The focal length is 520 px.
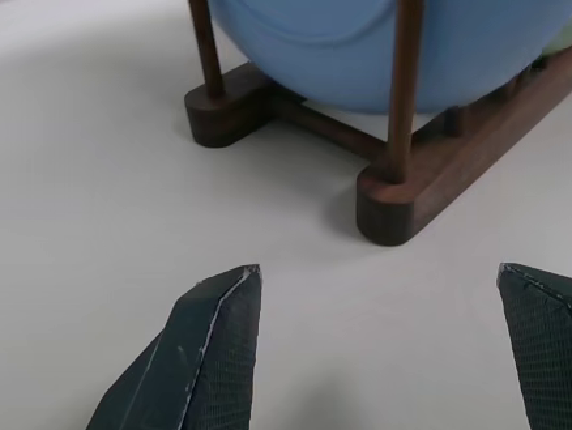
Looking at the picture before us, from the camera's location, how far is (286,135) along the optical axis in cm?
22.7

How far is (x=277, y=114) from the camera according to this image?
22.9 centimetres

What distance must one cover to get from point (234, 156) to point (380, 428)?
0.425 ft

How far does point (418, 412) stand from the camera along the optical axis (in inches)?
4.90

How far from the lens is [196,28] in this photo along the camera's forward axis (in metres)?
0.203

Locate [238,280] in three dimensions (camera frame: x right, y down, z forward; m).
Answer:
(-0.008, 0.011, 0.087)

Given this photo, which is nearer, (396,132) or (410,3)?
(410,3)

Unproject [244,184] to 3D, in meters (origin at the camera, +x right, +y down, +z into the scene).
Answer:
(-0.016, -0.011, 0.202)

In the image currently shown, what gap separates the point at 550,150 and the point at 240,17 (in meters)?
0.135

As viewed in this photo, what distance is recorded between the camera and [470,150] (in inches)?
7.20

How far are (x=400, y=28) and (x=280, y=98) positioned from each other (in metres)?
0.099

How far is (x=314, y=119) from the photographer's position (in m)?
0.214

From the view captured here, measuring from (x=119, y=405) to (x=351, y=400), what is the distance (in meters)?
0.079

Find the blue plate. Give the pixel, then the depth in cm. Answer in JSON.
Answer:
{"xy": [490, 7], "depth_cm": 13.3}

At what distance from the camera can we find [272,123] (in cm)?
23.5

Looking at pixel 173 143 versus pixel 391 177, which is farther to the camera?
pixel 173 143

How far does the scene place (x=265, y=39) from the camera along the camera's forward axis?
0.189m

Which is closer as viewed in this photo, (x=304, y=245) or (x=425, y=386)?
(x=425, y=386)
